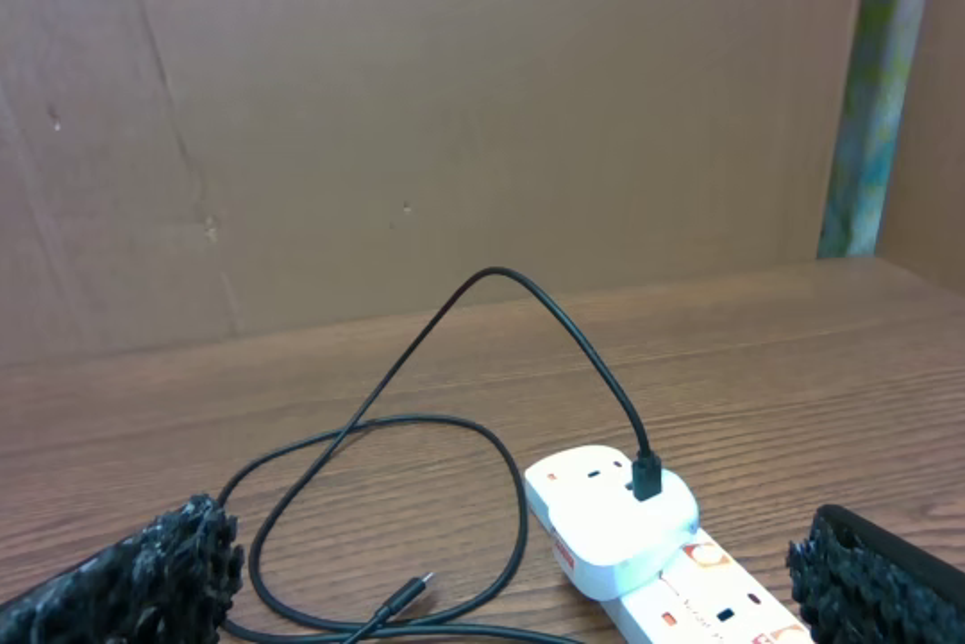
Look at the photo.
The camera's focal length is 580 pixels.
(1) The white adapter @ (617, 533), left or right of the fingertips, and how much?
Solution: right by 0.039 m
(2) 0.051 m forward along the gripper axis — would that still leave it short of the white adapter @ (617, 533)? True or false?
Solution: true
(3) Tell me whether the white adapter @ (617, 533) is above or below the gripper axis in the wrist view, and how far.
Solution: down by 0.123 m
